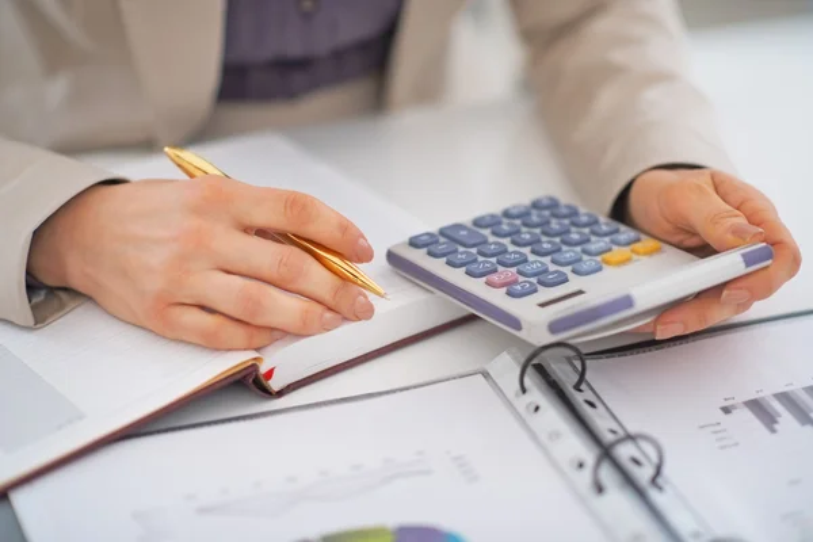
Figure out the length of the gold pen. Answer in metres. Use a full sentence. The longest side of the gold pen is approximately 0.124 m.
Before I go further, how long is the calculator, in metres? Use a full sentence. Taking its longest dimension, the calculator measures about 0.176 m.
